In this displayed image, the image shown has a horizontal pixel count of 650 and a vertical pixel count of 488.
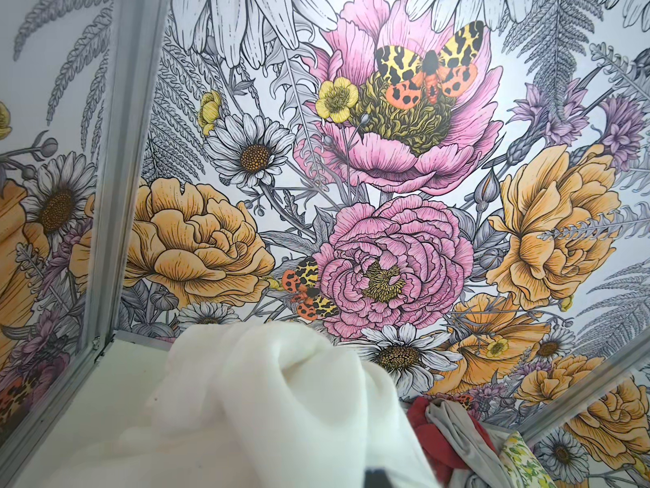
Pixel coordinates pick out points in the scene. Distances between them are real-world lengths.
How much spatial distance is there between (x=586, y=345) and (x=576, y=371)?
0.101 metres

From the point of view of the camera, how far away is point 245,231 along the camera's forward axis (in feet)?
1.646

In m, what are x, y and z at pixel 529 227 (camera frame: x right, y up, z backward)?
(0.406, 0.031, -0.524)

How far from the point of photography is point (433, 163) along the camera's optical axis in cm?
45.6

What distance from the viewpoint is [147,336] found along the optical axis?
2.001ft

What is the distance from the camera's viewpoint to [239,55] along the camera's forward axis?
37.1 cm

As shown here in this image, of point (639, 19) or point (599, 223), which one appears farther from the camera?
point (599, 223)

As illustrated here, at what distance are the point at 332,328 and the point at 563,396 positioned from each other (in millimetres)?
750

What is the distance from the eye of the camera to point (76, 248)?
1.373 ft

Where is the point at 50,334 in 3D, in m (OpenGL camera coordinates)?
(-0.417, -0.129, -0.438)

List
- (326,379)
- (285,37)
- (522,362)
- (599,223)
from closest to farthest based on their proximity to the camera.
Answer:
(326,379) < (285,37) < (599,223) < (522,362)

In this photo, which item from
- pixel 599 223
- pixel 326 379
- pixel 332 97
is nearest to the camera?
pixel 326 379

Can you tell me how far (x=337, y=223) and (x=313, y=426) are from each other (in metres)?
0.438

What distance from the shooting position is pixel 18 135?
0.263 m

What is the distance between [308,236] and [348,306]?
0.182 metres

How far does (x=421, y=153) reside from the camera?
0.447 m

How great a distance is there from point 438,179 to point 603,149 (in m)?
0.295

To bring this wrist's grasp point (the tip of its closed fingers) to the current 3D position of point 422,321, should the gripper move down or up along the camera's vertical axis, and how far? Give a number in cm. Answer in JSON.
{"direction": "down", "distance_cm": 12.0}

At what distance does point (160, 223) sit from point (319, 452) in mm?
515

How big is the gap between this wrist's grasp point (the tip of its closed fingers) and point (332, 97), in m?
0.396

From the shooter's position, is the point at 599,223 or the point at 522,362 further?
the point at 522,362

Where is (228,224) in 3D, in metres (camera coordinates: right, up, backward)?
(-0.170, 0.033, -0.494)

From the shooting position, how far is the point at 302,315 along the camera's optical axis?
60.7 centimetres

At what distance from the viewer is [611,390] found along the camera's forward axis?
0.722 metres

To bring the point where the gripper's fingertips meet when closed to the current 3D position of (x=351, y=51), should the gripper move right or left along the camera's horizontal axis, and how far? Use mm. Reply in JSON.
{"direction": "right", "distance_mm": 34}

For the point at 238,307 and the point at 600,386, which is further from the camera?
the point at 600,386

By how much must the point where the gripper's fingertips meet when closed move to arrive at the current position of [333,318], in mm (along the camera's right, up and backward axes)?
(16, -105, -518)
